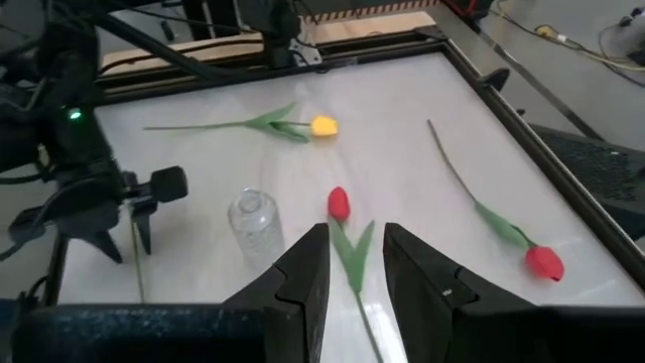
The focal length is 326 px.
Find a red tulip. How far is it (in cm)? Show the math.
Location: (339, 205)
Edge pixels: (339, 187), (339, 221)
Span in the image = 221 - 187 = 34 px
Actual span ≈ 4.9 cm
Depth = focal length · actual span / span in the image = 326 · 4.9 / 34 = 47.0 cm
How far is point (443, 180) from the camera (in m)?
0.52
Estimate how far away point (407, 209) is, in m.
0.49
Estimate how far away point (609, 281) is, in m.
0.43
